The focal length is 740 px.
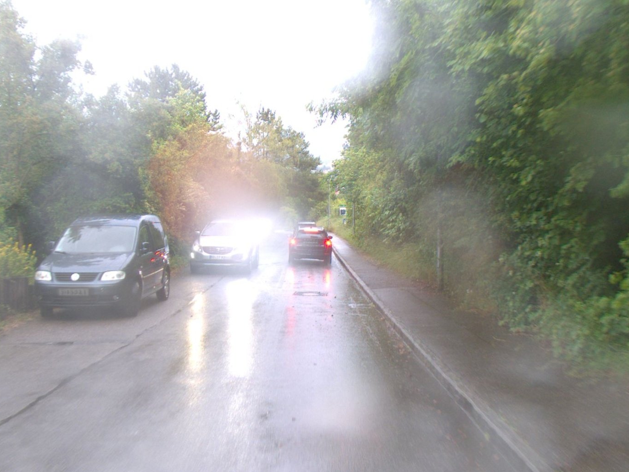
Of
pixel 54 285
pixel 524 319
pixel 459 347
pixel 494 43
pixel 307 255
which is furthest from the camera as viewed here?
pixel 307 255

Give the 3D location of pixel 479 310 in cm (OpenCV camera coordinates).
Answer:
(290, 124, 1297)

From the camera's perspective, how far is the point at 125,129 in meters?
18.3

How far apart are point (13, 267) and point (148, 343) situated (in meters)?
5.11

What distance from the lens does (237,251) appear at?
23.1m

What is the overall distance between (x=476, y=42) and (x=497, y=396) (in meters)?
3.67

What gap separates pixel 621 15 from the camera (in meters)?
5.74

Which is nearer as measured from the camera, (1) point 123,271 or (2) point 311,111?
(2) point 311,111

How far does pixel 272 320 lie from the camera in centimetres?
1267

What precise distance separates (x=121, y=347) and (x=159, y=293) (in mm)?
6282

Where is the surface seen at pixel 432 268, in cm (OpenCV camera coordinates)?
(310, 82, 1937)

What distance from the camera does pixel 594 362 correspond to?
755 cm

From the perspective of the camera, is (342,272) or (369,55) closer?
(369,55)

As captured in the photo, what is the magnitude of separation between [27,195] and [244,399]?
12.1 m

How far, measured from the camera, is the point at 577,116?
7745mm

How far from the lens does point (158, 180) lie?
2118 centimetres

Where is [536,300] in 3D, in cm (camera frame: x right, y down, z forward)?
(313, 86, 1037)

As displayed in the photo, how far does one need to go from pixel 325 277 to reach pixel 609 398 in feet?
58.3

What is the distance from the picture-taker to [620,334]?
25.6 feet

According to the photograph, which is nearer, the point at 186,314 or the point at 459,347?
the point at 459,347

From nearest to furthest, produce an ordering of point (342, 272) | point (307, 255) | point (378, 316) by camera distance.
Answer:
point (378, 316) < point (342, 272) < point (307, 255)

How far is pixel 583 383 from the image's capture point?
665 cm

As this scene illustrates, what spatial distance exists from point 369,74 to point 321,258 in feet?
61.4
